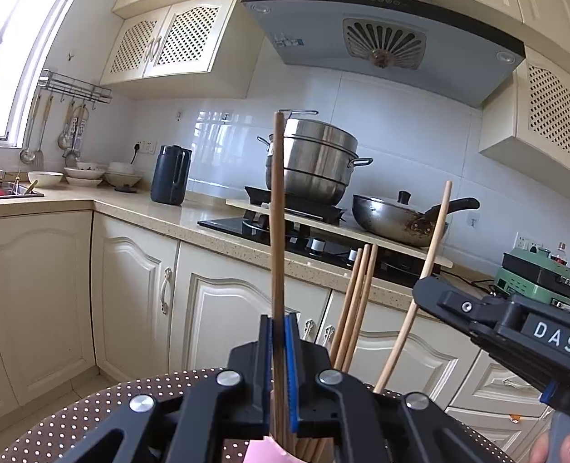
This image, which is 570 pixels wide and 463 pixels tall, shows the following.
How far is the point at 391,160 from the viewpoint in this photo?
106.6 cm

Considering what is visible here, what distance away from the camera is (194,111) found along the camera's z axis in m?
1.304

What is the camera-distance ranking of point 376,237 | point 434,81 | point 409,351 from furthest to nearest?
point 434,81 → point 376,237 → point 409,351

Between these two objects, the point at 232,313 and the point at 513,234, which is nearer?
the point at 232,313

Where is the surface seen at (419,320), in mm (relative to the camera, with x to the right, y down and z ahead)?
(299, 191, 543)

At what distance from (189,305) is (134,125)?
126.5 cm

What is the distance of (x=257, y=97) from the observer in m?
1.208

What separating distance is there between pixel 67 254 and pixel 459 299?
3.268ft

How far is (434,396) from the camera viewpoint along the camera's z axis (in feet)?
1.768

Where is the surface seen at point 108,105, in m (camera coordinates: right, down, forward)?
(-0.955, -0.720, 1.200)

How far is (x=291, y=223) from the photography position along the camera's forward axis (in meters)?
0.848

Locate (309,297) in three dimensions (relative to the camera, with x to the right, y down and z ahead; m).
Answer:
(0.056, 0.145, 0.609)

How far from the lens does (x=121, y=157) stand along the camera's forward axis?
141.3cm

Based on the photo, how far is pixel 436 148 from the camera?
1.006 meters

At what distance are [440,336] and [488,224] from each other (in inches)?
28.39

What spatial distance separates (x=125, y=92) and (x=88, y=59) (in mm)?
316

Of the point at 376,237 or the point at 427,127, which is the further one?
the point at 427,127

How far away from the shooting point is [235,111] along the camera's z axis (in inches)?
49.06

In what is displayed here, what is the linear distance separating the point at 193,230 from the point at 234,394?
63.9 centimetres

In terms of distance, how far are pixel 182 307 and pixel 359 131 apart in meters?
0.947

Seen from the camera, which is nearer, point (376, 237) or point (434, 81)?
point (376, 237)

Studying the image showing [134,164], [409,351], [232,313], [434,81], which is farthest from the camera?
[134,164]

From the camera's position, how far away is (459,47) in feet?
1.986
